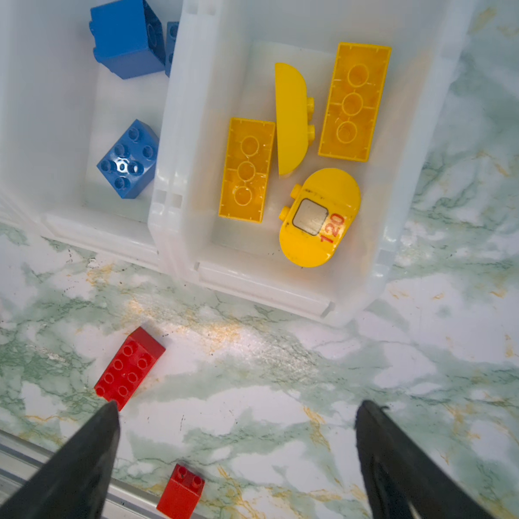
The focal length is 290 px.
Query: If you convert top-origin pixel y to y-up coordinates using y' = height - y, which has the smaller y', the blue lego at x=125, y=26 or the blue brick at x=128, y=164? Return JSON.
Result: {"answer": "the blue brick"}
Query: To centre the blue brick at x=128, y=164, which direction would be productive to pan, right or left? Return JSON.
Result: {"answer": "left"}
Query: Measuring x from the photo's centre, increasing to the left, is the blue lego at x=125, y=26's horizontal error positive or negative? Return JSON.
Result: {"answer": "positive"}
